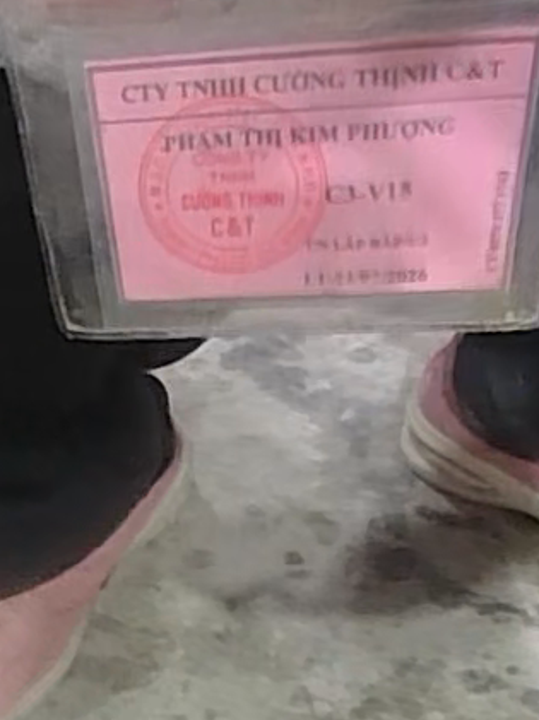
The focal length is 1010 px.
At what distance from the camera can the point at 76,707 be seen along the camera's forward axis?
47.5cm

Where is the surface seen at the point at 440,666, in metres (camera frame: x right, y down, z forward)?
(0.085, 0.154, 0.502)

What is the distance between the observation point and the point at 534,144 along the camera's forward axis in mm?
193

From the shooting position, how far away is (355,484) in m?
0.617

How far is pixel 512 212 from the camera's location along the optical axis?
0.201 meters

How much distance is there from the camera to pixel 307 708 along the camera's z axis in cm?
47.9

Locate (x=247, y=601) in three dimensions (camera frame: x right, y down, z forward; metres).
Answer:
(-0.012, 0.130, 0.533)

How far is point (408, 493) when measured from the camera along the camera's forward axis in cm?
61.3

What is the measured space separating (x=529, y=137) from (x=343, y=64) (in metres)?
0.036

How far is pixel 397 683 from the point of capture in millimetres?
494

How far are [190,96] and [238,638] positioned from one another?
37.5cm

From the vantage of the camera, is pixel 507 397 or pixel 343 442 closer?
pixel 507 397

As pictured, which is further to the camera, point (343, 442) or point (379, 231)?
point (343, 442)

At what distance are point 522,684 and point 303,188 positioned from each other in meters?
0.371

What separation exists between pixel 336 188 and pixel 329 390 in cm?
49.8

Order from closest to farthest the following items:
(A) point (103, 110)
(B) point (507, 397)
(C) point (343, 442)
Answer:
(A) point (103, 110)
(B) point (507, 397)
(C) point (343, 442)

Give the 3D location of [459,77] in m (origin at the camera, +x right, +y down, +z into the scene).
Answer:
(0.032, -0.048, 0.187)

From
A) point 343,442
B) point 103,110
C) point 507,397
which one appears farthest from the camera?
point 343,442

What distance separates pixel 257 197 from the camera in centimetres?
20.0

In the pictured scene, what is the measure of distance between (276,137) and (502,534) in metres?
0.431

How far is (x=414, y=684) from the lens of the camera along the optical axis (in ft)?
1.618

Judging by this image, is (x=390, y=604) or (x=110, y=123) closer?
(x=110, y=123)

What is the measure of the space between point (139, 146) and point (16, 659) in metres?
0.330
